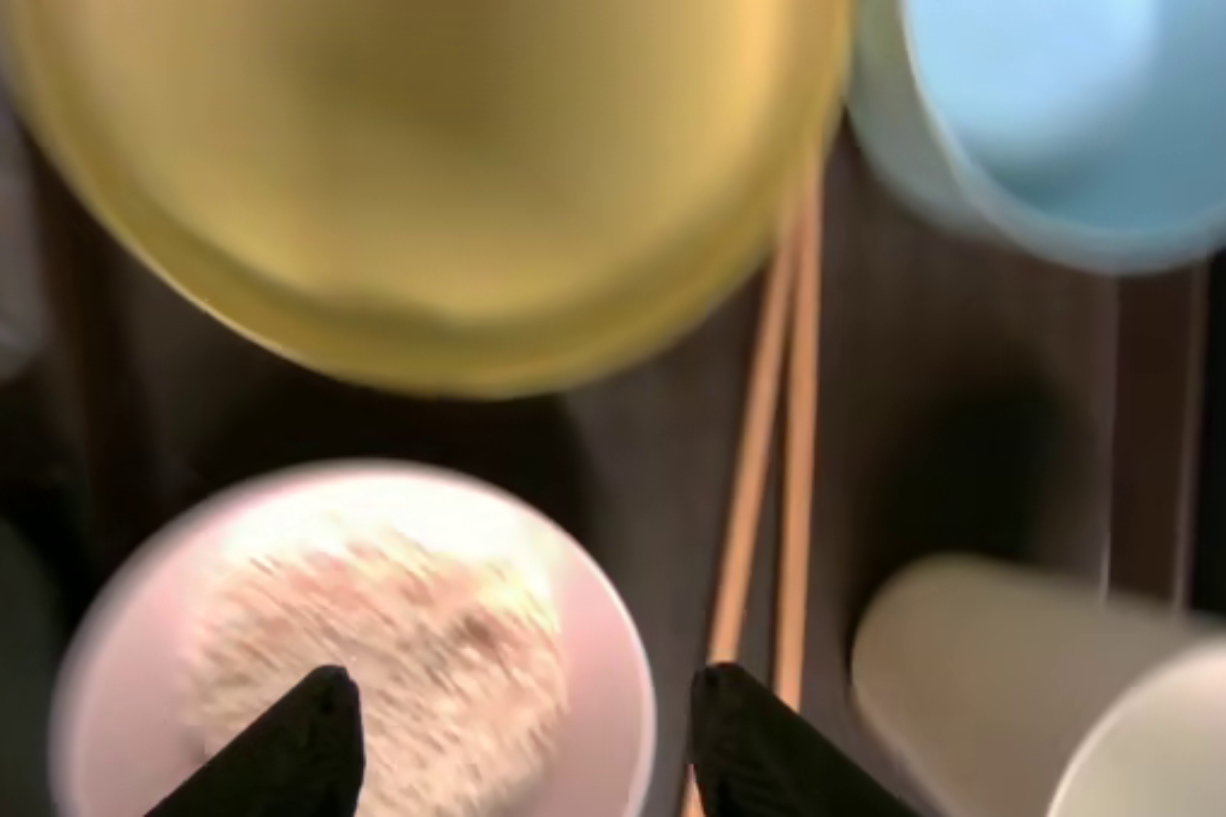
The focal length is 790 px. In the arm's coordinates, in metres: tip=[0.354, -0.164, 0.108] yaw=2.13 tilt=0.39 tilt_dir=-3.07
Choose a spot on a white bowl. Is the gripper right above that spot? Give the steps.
White bowl: pixel (124, 738)
Where the gripper would land: (440, 520)
Offset right in the picture ≈ -0.071 m
Offset up in the picture ≈ -0.044 m
Picture right, in the arm's axes = (cos(yaw), sin(yaw)) = (cos(2.13), sin(2.13)) = (-0.531, 0.848)
Picture up, in the arm's axes = (-sin(yaw), cos(yaw)) = (-0.848, -0.531)
Move = offset right * picture right + offset up * picture up = -0.071 * (-0.531, 0.848) + (-0.044) * (-0.848, -0.531) = (0.075, -0.037) m
Goal = tip + move = (0.354, -0.164) + (0.075, -0.037) = (0.429, -0.201) m
Length of the move = sqrt(0.075^2 + (-0.037)^2) = 0.084 m
Lined up (within 0.02 m)? 0.084 >= 0.02, so no
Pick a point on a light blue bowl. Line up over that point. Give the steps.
Light blue bowl: pixel (1068, 114)
Where the gripper would land: (440, 520)
Offset right in the picture ≈ 0.170 m
Offset up in the picture ≈ 0.107 m
Picture right, in the arm's axes = (cos(yaw), sin(yaw)) = (cos(2.13), sin(2.13)) = (-0.531, 0.848)
Picture up, in the arm's axes = (-sin(yaw), cos(yaw)) = (-0.848, -0.531)
Move = offset right * picture right + offset up * picture up = 0.170 * (-0.531, 0.848) + 0.107 * (-0.848, -0.531) = (-0.181, 0.087) m
Goal = tip + move = (0.354, -0.164) + (-0.181, 0.087) = (0.173, -0.077) m
Length of the move = sqrt((-0.181)^2 + 0.087^2) = 0.201 m
Lined up before moving (within 0.02 m)? 0.201 >= 0.02, so no
